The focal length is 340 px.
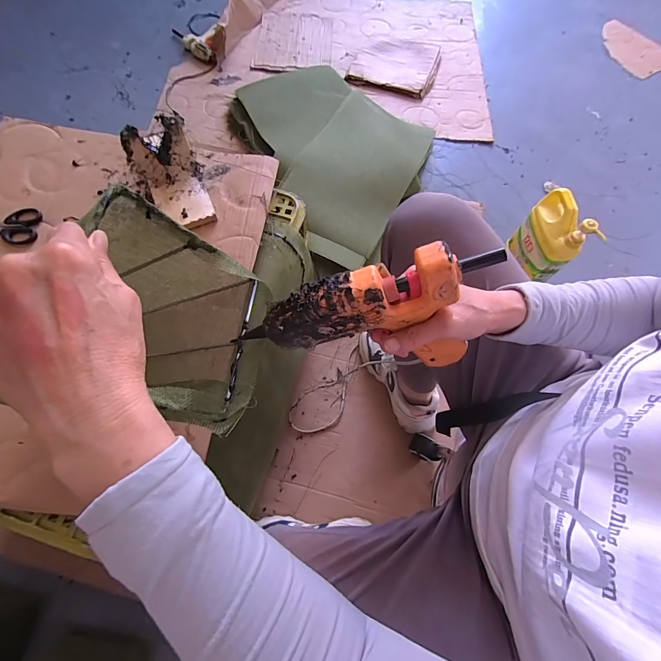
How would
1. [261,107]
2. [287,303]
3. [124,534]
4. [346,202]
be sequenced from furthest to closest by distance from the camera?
[261,107], [346,202], [287,303], [124,534]

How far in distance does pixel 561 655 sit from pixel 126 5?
1999 mm

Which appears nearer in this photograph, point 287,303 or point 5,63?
point 287,303

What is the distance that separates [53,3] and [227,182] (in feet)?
4.95

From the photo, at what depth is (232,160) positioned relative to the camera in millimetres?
572

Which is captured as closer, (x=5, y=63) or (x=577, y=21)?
(x=5, y=63)

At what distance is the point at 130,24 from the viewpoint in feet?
4.12

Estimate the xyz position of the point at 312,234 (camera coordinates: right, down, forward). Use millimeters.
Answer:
(-43, -234, 837)

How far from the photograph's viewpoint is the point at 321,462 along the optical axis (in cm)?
72.0

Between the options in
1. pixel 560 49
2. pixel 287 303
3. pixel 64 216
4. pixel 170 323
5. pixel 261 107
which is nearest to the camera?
pixel 287 303

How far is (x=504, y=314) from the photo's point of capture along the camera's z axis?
30.1 centimetres

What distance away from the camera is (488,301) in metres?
0.30

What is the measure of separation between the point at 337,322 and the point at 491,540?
0.28m

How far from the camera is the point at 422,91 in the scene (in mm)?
1138

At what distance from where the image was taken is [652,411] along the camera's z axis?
0.22 m

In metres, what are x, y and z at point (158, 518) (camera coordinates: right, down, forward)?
(-0.082, 0.089, 0.163)

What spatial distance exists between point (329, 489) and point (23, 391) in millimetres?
630

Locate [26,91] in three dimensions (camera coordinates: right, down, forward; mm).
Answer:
(-982, -774, 1110)

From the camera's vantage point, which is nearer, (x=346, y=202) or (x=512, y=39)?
(x=346, y=202)

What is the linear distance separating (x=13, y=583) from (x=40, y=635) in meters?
0.13

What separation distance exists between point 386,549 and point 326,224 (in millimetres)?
705

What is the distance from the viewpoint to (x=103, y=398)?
16.9 centimetres

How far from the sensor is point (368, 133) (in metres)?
0.97
